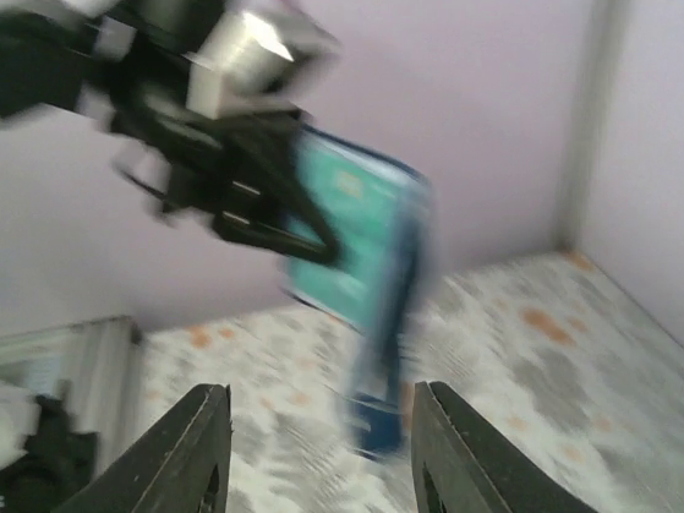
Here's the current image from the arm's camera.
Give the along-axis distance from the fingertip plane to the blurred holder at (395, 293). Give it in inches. 4.4
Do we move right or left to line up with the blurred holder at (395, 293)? right
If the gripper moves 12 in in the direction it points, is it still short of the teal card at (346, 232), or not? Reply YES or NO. NO
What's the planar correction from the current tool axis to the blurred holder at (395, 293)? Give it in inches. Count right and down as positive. 1.1, 1.9
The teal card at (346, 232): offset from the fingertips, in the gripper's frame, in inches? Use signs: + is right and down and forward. 0.4, 2.1, 7.1
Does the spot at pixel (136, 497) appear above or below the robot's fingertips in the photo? below
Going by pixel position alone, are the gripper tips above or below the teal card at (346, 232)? below
